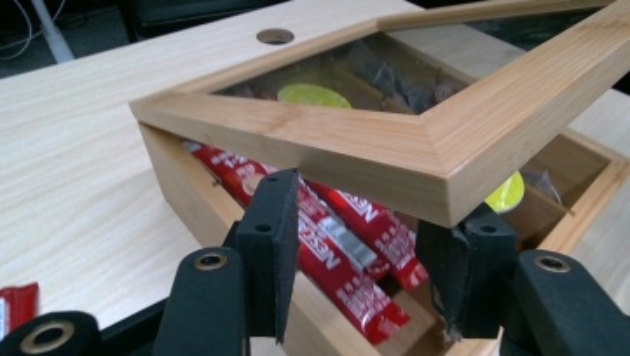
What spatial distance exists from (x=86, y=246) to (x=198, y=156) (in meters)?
0.11

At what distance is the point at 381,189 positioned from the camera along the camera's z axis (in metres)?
0.09

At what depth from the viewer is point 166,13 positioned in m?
1.05

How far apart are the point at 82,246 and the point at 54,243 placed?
0.02 m

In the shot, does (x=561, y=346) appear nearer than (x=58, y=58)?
Yes

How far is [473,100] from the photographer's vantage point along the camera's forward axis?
0.10 metres

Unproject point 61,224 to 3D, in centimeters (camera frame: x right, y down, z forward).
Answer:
(-18.2, 3.3, 27.7)

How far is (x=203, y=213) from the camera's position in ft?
0.72

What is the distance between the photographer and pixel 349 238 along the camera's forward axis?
7.52 inches

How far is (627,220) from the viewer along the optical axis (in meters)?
0.30

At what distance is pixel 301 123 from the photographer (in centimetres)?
12.9

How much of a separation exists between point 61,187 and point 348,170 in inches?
11.45

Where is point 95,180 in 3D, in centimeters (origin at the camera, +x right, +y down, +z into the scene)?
(-17.6, 0.2, 30.8)

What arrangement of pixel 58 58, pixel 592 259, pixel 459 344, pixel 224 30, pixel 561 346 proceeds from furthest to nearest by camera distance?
pixel 58 58 > pixel 224 30 > pixel 592 259 > pixel 459 344 > pixel 561 346

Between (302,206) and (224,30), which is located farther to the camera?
(224,30)

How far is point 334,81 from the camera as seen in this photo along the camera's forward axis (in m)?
0.28

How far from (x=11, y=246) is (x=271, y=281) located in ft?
0.89

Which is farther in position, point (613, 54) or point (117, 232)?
point (117, 232)

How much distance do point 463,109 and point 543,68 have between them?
0.04 m

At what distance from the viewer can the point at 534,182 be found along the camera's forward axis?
0.26 meters

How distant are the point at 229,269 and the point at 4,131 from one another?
38.5 centimetres

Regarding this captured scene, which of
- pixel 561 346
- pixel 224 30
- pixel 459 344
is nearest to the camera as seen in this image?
pixel 561 346

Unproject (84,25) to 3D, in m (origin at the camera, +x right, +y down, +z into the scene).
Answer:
(-1.120, -0.743, 1.882)
